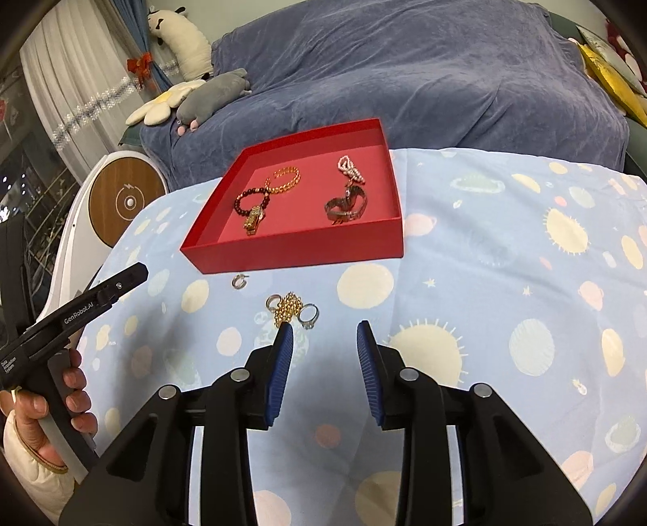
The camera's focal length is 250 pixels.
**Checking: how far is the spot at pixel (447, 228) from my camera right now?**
The image puts the spot at pixel (447, 228) at a depth of 8.9 inches.

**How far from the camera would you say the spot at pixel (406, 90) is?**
The camera is separated from the spot at pixel (406, 90) by 23.8 inches.

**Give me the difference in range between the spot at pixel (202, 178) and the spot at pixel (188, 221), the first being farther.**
In this image, the spot at pixel (202, 178) is behind the spot at pixel (188, 221) by roughly 24.8 inches.

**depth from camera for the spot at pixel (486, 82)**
The camera is separated from the spot at pixel (486, 82) by 20.7 inches.

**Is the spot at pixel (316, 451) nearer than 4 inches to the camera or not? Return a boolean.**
False

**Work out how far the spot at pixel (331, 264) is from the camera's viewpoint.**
The estimated depth of the spot at pixel (331, 264) from the camera is 9.6 inches.

